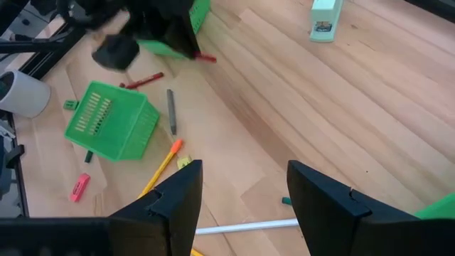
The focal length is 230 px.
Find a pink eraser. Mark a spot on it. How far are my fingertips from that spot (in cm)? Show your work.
Where the fingertips would meet: at (247, 169), depth ≈ 10.9 cm
Pink eraser: at (84, 178), depth ≈ 42.7 cm
Ahead = object depth - fingertip depth = 42.7 - 10.9 = 31.8 cm
Right of the fingertips ≈ -27.3 cm
Down from the fingertips ≈ 7.1 cm
Straight-line distance = √(ahead² + right² + down²) = √(31.8² + (-27.3)² + 7.1²) = 42.5 cm
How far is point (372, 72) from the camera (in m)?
0.297
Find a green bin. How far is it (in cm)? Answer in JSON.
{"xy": [114, 120], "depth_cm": 44.6}
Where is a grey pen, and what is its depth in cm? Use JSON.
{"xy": [171, 106], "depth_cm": 40.1}
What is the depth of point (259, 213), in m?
0.296
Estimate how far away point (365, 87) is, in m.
0.294
